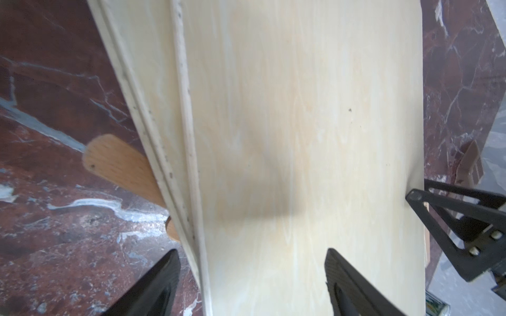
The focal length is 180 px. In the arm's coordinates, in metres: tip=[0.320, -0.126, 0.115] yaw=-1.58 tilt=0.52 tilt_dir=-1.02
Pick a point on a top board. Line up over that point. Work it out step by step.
Top board: pixel (301, 109)
Where the gripper would land: (243, 244)
Error right in the image: about 0.048 m
Error up in the image: about 0.074 m
Image right, in the arm's axes = (cos(yaw), sin(yaw)) = (cos(-1.58), sin(-1.58)) = (-0.009, -1.000)
Image up, in the arm's axes = (-sin(yaw), cos(yaw)) = (1.000, -0.009)
Move = error right * image right + error up * image up = 0.048 * (-0.009, -1.000) + 0.074 * (1.000, -0.009) = (0.074, -0.049) m
Goal = tip + move = (0.320, -0.126) + (0.074, -0.049) = (0.394, -0.175) m
Length of the move = sqrt(0.074^2 + (-0.049)^2) = 0.089 m
Lined up before moving (within 0.02 m)? 0.089 >= 0.02, so no
